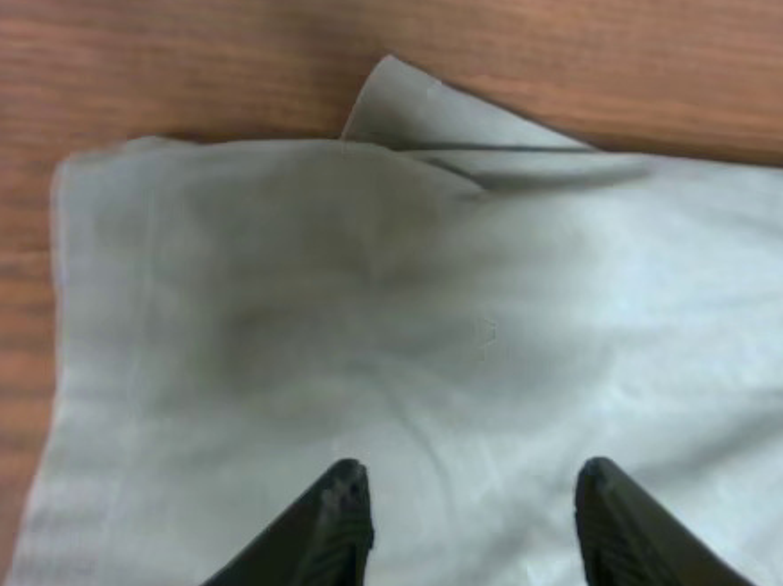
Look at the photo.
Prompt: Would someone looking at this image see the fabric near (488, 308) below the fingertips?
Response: No.

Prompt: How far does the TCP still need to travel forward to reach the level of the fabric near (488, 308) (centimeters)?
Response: Close to 9.7 centimeters.

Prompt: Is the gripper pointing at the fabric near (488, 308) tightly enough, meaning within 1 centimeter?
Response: No

